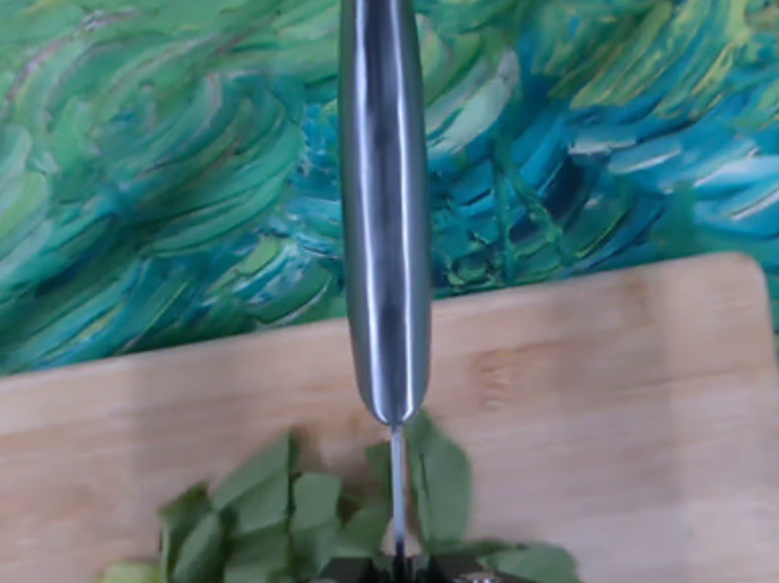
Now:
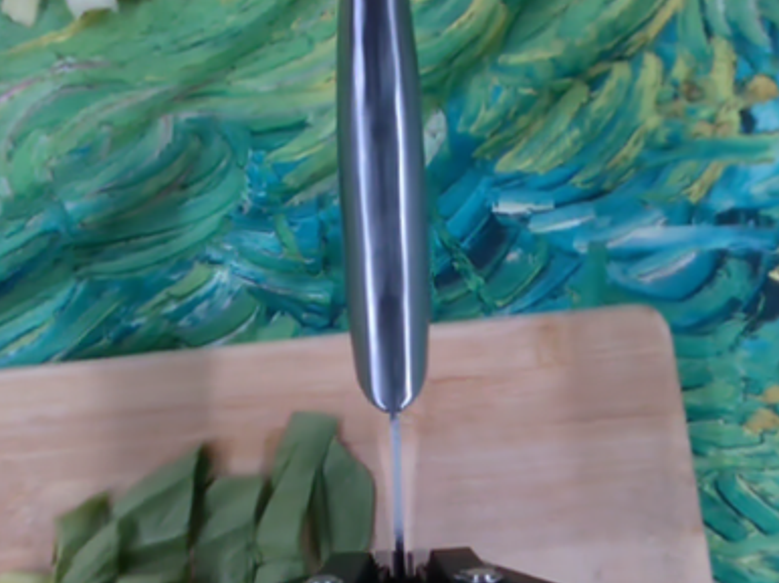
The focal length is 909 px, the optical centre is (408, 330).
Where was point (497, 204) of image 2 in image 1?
[574, 145]
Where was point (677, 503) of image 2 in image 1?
[769, 457]
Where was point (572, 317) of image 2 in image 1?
[660, 272]
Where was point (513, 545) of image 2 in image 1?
[604, 510]
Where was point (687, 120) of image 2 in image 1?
out of view
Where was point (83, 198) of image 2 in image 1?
[137, 177]
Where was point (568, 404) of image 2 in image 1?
[657, 363]
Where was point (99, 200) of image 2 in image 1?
[154, 178]
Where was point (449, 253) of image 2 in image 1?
[524, 203]
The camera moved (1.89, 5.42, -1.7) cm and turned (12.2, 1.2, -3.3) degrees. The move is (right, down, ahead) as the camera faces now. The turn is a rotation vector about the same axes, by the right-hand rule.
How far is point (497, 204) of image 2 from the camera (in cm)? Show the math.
Same point in image 1: (574, 145)
Lens distortion: small
With the camera's turn undone = (574, 145) rotated by (-12.2, -1.2, 3.3) degrees = (556, 350)
Shift in y = 350 - 204 = 146 px
Pixels from centre = 350 - 330 = 20 px
Depth = (focal length * move down - pixels from centre * move ahead) / shift = (909 * 5.42 - 20 * (-1.7)) / 146 = (4926.78 - (-34)) / 146 = 4960.78 / 146 = 34.0 cm
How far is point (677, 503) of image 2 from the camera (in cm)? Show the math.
Same point in image 1: (769, 457)
Lens distortion: small
With the camera's turn undone = (769, 457) rotated by (-12.2, -1.2, 3.3) degrees = (753, 683)
Shift in y = 683 - 503 = 180 px
Pixels from centre = 683 - 330 = 353 px
Depth = (focal length * move down - pixels from centre * move ahead) / shift = (909 * 5.42 - 353 * (-1.7)) / 180 = (4926.78 - (-600.1)) / 180 = 5526.88 / 180 = 30.7 cm
